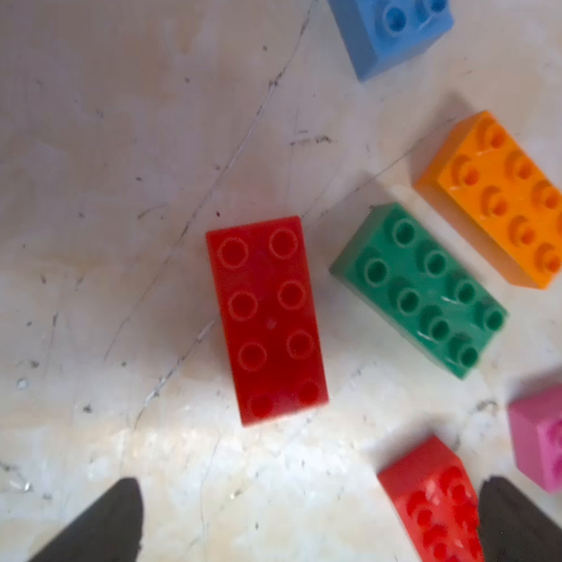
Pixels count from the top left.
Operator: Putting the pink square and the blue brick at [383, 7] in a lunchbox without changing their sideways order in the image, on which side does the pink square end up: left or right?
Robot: Right
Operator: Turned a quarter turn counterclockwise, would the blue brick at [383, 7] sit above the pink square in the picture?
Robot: No
